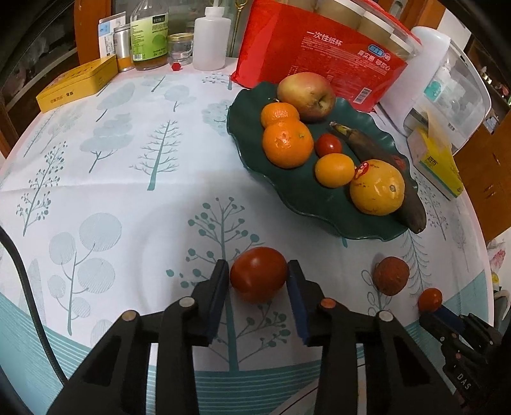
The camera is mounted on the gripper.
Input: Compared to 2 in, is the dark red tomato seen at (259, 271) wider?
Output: No
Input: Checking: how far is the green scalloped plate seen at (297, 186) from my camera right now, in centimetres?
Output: About 16.4 cm
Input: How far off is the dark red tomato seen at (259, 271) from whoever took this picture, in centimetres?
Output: About 10.8 cm
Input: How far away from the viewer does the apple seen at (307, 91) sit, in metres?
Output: About 0.175 m
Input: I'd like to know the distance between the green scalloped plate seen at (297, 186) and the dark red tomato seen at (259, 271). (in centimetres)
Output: About 8.6 cm
